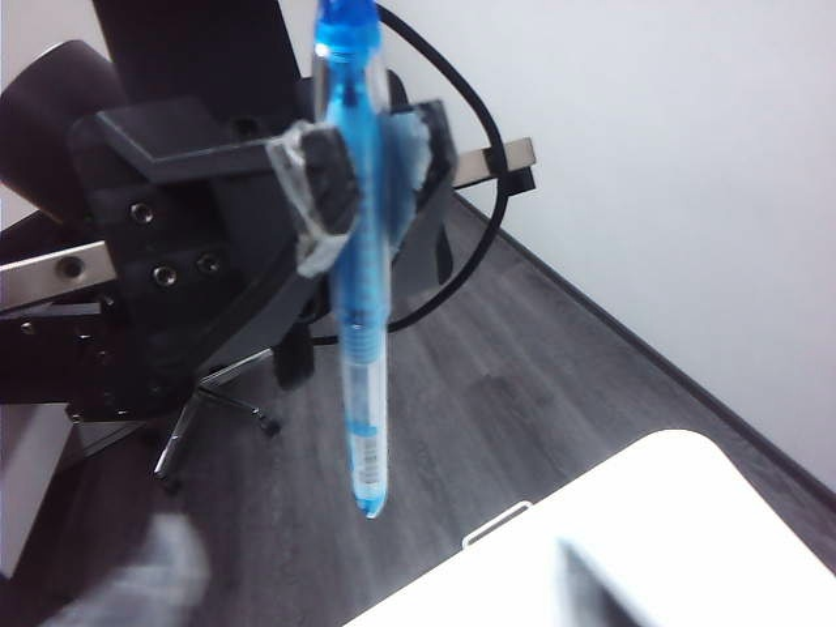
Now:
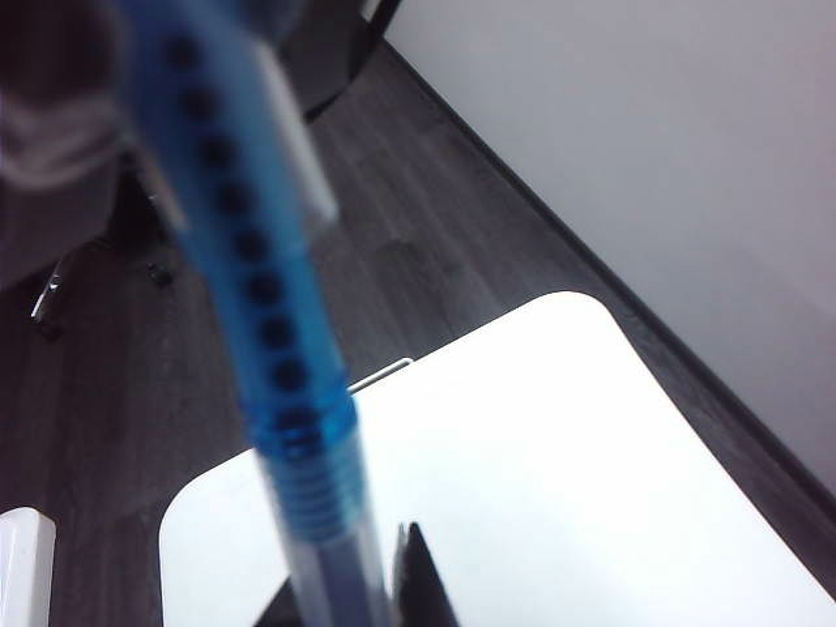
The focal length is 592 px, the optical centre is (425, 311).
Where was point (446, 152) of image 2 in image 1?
[525, 288]
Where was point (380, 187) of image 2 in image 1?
[466, 326]
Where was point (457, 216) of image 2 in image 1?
[544, 348]
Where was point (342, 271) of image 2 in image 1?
[438, 409]
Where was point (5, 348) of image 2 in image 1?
[130, 503]
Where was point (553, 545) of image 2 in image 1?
out of view
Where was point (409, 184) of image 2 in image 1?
[493, 322]
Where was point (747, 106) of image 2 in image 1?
out of view
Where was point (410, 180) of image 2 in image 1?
[494, 318]
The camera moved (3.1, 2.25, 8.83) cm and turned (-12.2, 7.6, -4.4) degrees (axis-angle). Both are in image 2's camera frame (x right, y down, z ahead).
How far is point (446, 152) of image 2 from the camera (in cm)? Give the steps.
Same point in image 1: (525, 288)
Lens distortion: small
Corrected for the turn = (525, 288) rotated by (12.2, -7.6, 4.4) degrees = (454, 165)
Parallax in y = 165 - 152 = 13 px
Pixels from centre = 165 - 311 = -146 px
Depth = (focal length · move down - pixels from centre · move ahead) / parallax = (592 · 2.25 - (-146) · 8.83) / 13 = (1332 - (-1289.18)) / 13 = 2621.18 / 13 = 201.6 cm
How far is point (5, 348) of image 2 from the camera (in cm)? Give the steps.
Same point in image 1: (130, 503)
Lens distortion: small
Corrected for the turn = (130, 503) rotated by (12.2, -7.6, 4.4) degrees = (30, 354)
Parallax in x = 30 - 5 = 25 px
Pixels from centre = 30 - 425 = -395 px
Depth = (focal length · move right - pixels from centre · move ahead) / parallax = (592 · 3.1 - (-395) · 8.83) / 25 = (1835.2 - (-3487.85)) / 25 = 5323.05 / 25 = 212.9 cm
